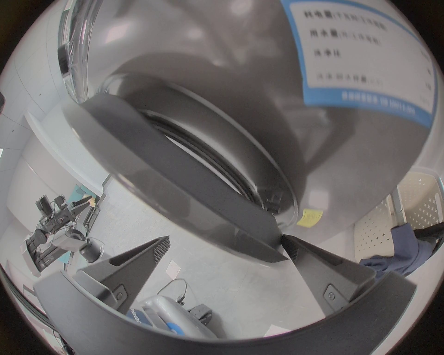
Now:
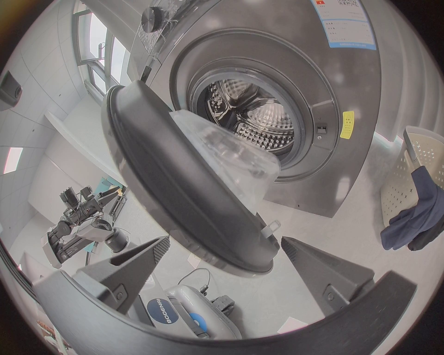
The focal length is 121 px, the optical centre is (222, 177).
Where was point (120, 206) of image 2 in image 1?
[93, 217]
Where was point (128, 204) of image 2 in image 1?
[102, 215]
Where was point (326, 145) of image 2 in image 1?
[280, 222]
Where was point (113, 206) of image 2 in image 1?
[87, 216]
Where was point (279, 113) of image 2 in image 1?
hidden
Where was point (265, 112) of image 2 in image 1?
hidden
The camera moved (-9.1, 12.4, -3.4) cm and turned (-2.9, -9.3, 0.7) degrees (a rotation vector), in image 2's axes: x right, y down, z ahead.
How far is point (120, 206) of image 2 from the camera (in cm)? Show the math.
Same point in image 1: (93, 217)
Lens distortion: too large to triangulate
Depth ≈ 211.1 cm
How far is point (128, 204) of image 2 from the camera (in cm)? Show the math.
Same point in image 1: (102, 215)
Lens distortion: too large to triangulate
Depth ≈ 198.2 cm
